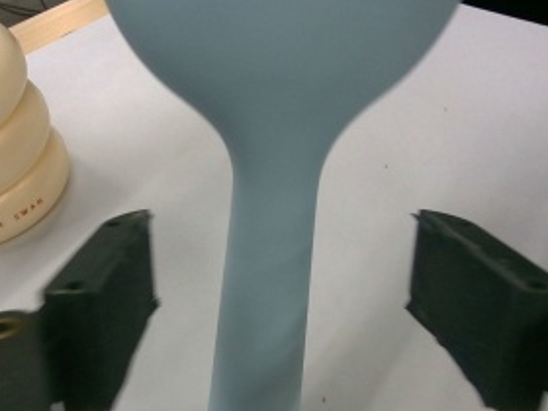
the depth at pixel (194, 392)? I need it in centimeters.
around 19.2 centimeters
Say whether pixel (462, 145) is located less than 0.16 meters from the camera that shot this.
no
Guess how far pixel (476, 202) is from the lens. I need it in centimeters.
around 27.7 centimeters
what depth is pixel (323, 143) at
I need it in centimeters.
around 11.2 centimeters
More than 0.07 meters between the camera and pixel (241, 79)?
yes
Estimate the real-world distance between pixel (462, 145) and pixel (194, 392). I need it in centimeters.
around 24.4 centimeters
